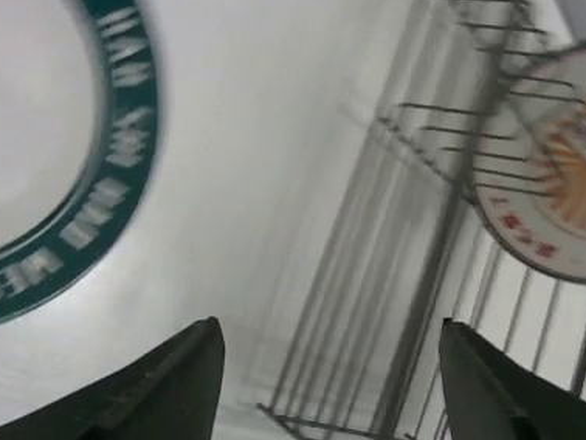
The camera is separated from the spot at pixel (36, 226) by 26 cm.
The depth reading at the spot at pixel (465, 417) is 11 cm.
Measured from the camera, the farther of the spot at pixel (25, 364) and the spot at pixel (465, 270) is the spot at pixel (465, 270).
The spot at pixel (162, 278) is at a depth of 30 cm.
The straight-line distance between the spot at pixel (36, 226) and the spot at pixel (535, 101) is 38 cm.
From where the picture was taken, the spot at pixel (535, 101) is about 48 cm away.
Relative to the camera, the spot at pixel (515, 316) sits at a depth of 58 cm.
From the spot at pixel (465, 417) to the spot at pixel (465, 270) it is 42 cm.
